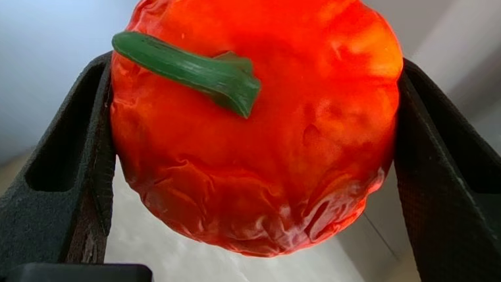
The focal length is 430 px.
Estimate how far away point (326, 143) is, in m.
0.085
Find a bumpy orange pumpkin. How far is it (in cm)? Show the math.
Position in the image: (255, 109)
Endpoints: (112, 90), (395, 124)
Size in pixels = sqrt((395 - 112)^2 + (124 - 90)^2) = 285 px
Physical size ≈ 6.2 cm
Depth = focal length * physical size / size in pixels = 430 * 6.2 / 285 = 9.4 cm
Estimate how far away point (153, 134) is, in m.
0.088
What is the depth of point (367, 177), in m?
0.088
